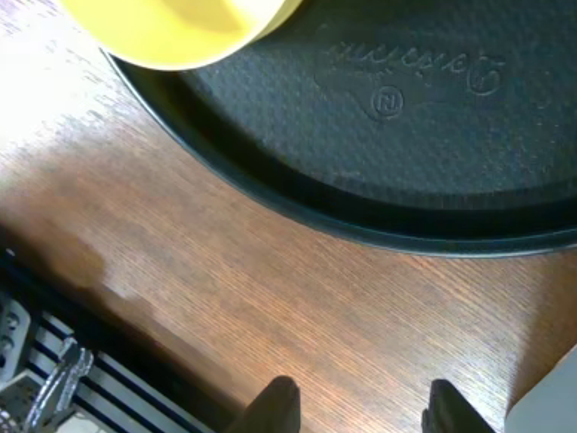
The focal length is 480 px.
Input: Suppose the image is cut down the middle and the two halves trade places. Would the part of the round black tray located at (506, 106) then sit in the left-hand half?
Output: yes
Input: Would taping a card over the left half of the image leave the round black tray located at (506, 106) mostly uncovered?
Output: yes
